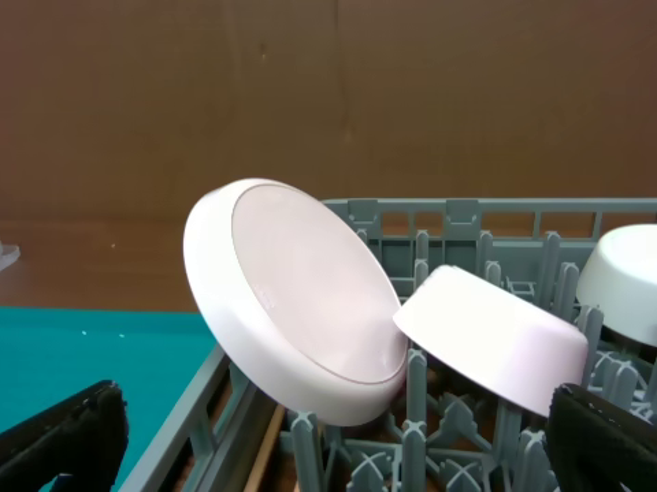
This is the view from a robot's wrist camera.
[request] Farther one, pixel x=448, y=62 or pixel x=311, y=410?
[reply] pixel x=448, y=62
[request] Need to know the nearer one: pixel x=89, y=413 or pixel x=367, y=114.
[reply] pixel x=89, y=413
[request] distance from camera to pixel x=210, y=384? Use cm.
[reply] 22.7 cm
